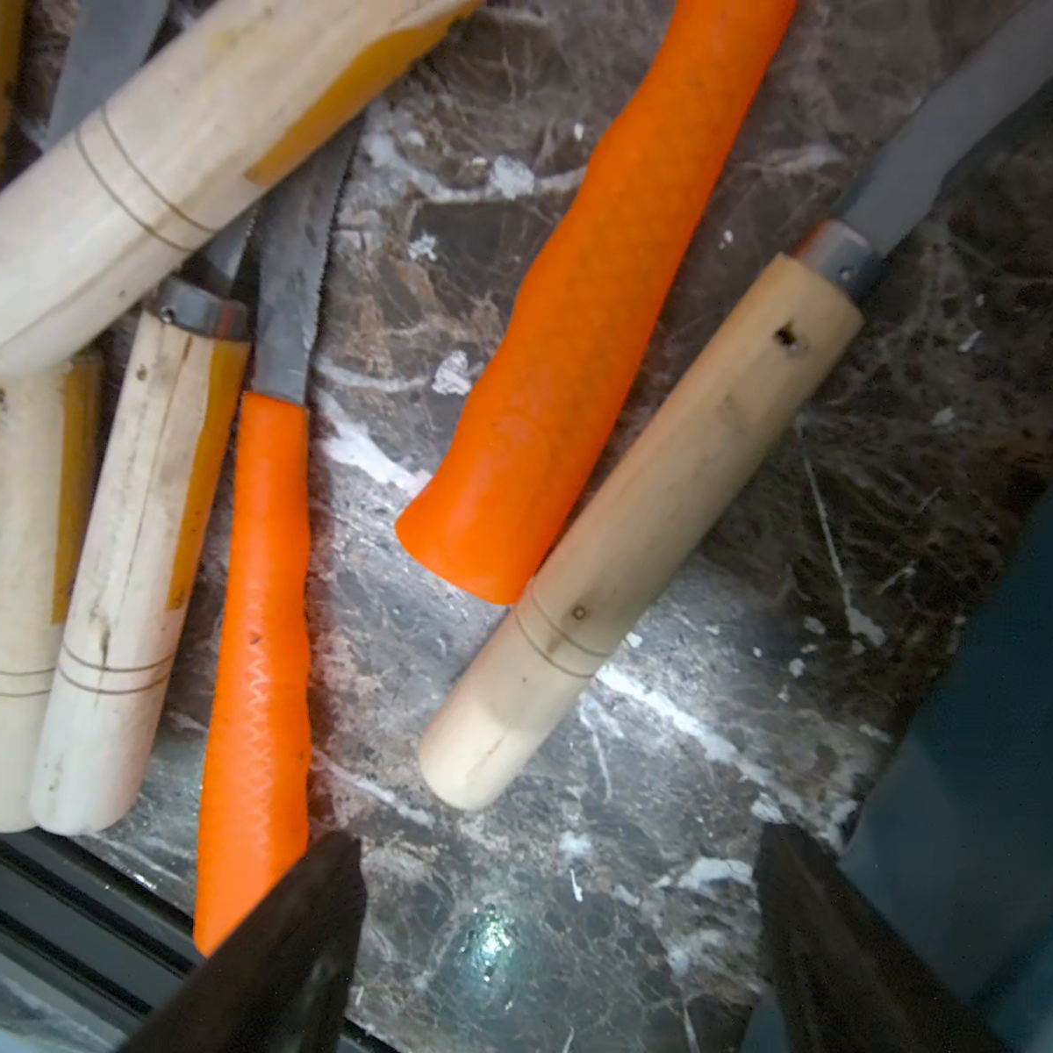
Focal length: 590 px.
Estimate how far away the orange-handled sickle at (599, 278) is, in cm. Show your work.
Physical size ≈ 2.5 cm
Opposite edges: (543, 249), (660, 311)
Apparent size = sqrt((660 - 543)^2 + (311 - 249)^2) = 132 px
Depth = focal length * physical size / apparent size = 590 * 2.5 / 132 = 11.2 cm
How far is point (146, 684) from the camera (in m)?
0.15
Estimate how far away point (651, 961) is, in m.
0.17
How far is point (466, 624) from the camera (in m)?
0.15
